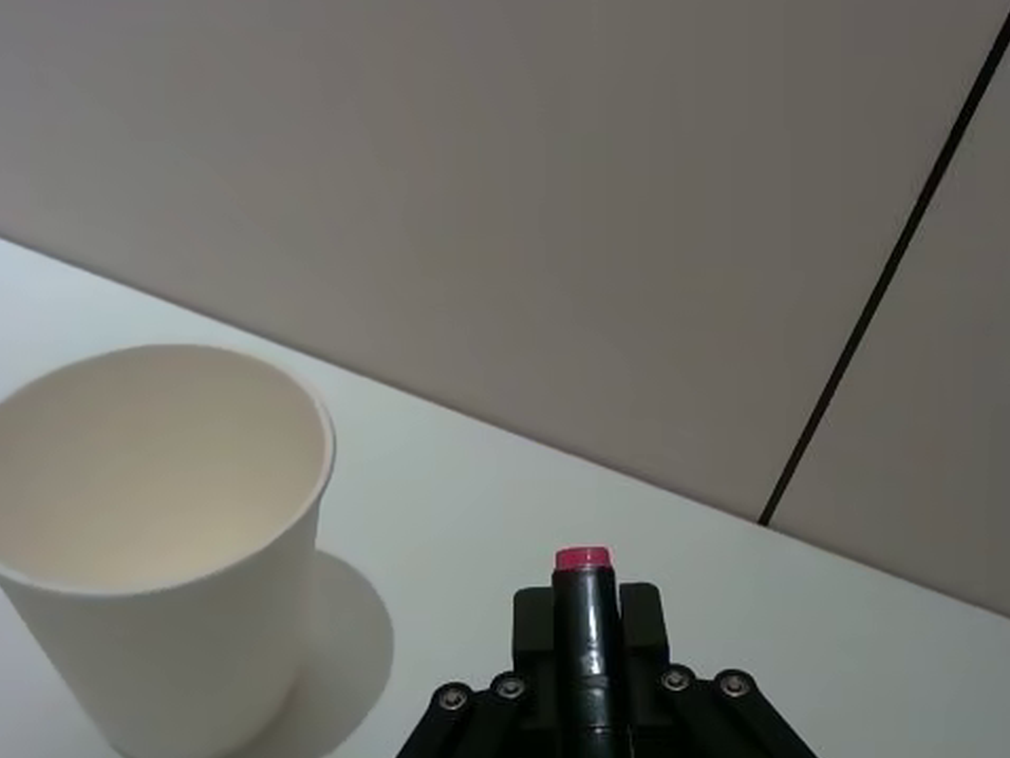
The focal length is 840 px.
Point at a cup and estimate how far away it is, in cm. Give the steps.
Pixel: (136, 497)
Endpoints: (59, 371), (295, 677)
Apparent size = √((295 - 59)² + (677 - 371)²) = 386 px
Real size ≈ 11.6 cm
Depth = focal length · real size / apparent size = 840 · 11.6 / 386 = 25.2 cm
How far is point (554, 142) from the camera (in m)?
0.307
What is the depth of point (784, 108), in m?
0.272
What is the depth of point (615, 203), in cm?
31.3
